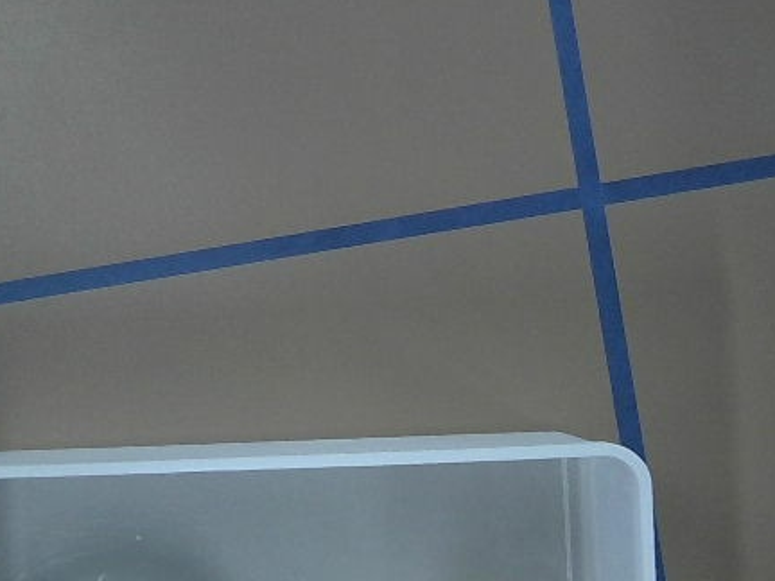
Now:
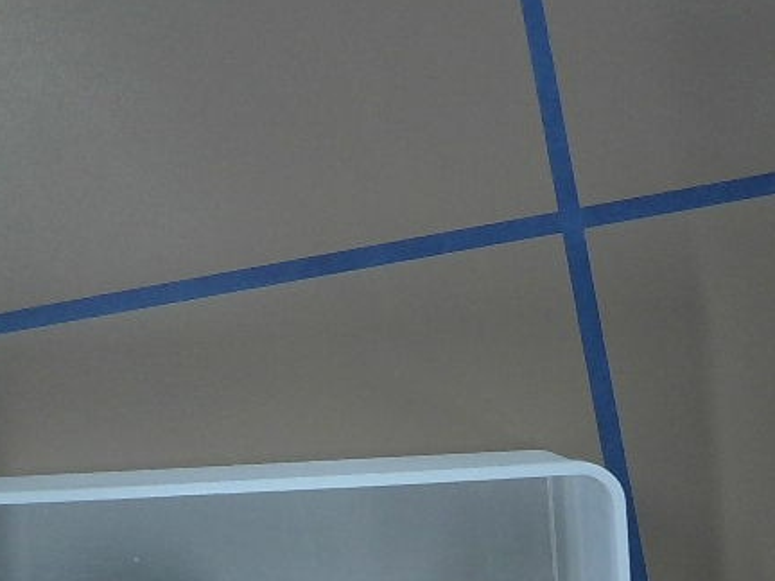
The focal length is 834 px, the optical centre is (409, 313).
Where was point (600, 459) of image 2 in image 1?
[619, 442]
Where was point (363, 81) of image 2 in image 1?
[378, 48]
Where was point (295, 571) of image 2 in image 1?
[301, 551]
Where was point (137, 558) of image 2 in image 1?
[139, 536]
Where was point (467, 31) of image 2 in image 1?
out of view
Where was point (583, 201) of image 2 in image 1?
[604, 177]
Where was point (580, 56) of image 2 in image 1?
[604, 26]
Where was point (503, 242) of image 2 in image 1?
[520, 218]
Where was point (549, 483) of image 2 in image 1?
[565, 465]
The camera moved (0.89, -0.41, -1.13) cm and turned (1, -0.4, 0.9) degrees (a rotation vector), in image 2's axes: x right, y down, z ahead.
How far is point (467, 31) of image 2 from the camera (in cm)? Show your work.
Same point in image 1: out of view, so can't triangulate
Depth ≈ 39.0 cm
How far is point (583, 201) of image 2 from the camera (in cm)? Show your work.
Same point in image 1: (604, 177)
Lens distortion: small
With the camera's turn undone = (604, 177) rotated by (-1, 0.4, -0.9) degrees = (608, 189)
Parallax in x = 608 - 583 = 25 px
Pixels from centre = 608 - 409 = 199 px
Depth = (focal length * move right - pixels from centre * move ahead) / parallax = (834 * 0.89 - 199 * (-1.13)) / 25 = (742.26 - (-224.87)) / 25 = 967.13 / 25 = 38.7 cm
